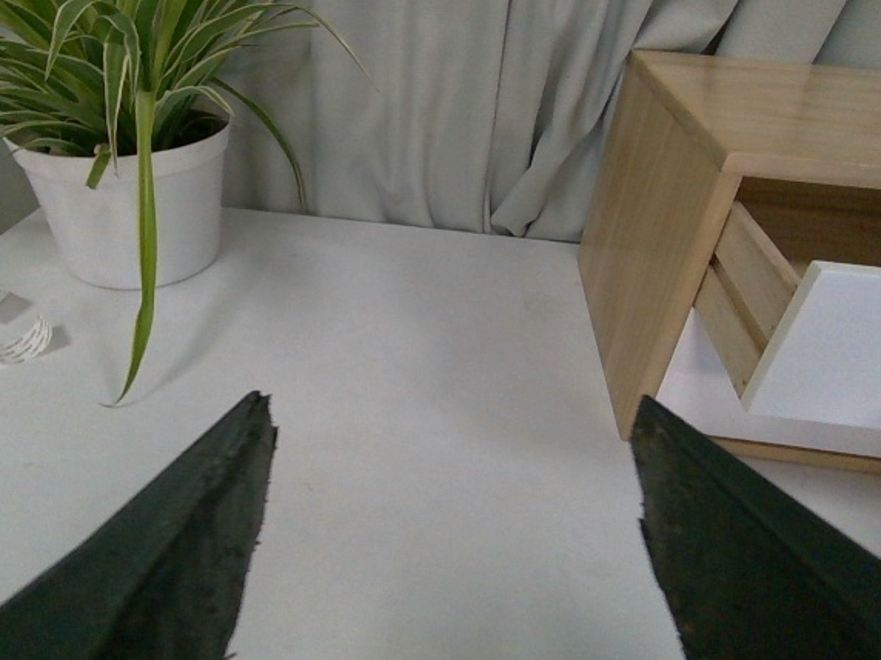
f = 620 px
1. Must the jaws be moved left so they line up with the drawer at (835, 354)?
No
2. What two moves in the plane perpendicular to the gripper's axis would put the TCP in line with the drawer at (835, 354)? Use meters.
Right by 0.177 m, down by 0.077 m
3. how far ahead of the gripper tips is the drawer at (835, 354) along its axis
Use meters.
0.130 m
